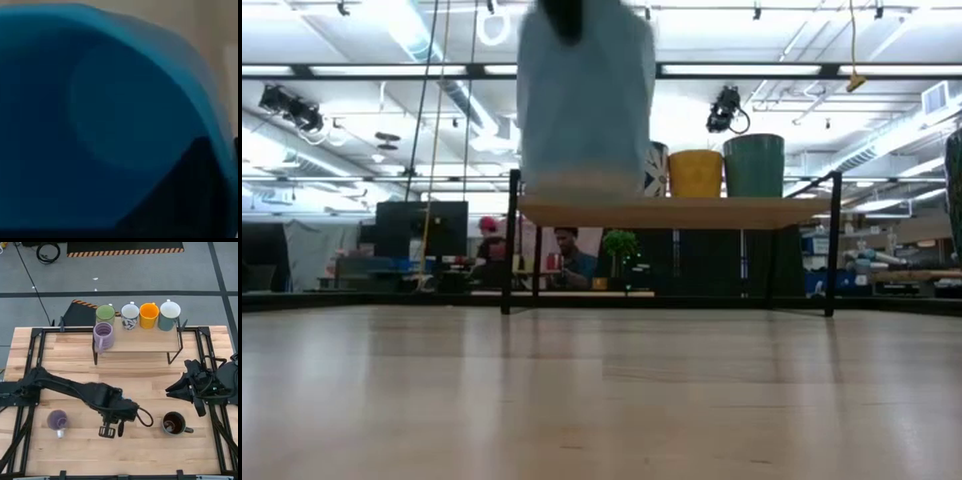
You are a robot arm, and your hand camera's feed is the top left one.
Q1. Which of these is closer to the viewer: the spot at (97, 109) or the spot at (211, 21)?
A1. The spot at (97, 109).

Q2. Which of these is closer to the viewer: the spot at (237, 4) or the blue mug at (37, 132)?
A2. The blue mug at (37, 132).

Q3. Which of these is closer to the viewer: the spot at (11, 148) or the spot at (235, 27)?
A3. The spot at (11, 148).

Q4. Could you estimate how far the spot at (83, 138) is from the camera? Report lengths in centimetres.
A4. 17.1 centimetres.

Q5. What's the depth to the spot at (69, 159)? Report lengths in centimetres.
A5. 16.3 centimetres.

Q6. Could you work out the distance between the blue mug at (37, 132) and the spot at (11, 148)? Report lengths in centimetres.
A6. 1.4 centimetres.

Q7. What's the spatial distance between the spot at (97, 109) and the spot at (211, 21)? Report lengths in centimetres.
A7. 13.0 centimetres.

